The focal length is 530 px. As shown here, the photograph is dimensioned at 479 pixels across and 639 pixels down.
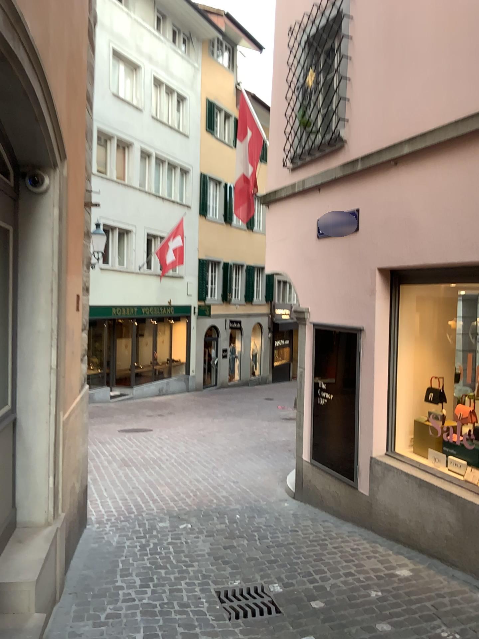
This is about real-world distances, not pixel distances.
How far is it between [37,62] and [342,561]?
3.99 metres

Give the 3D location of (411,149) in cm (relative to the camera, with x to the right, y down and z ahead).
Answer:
(141, -138, 439)

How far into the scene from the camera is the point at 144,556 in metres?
4.31

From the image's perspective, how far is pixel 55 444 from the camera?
3.52m

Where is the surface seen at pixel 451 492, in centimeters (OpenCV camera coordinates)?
(162, 134, 409)

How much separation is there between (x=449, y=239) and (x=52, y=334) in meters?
3.00

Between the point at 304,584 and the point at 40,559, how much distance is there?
1.89 meters

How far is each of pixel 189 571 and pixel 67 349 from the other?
1937 millimetres

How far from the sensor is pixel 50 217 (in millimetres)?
3430

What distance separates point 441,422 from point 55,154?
11.9 ft

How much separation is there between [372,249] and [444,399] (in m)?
1.50

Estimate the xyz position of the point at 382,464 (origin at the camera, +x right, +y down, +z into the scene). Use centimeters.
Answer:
(127, 132, 479)

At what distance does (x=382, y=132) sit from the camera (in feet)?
15.8

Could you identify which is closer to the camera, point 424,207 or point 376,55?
point 424,207

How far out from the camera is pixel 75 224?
362 centimetres

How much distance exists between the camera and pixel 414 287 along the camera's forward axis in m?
4.66

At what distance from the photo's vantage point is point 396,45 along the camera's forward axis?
4641mm

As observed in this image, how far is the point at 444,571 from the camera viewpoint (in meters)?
3.96

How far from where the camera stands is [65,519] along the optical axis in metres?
3.64
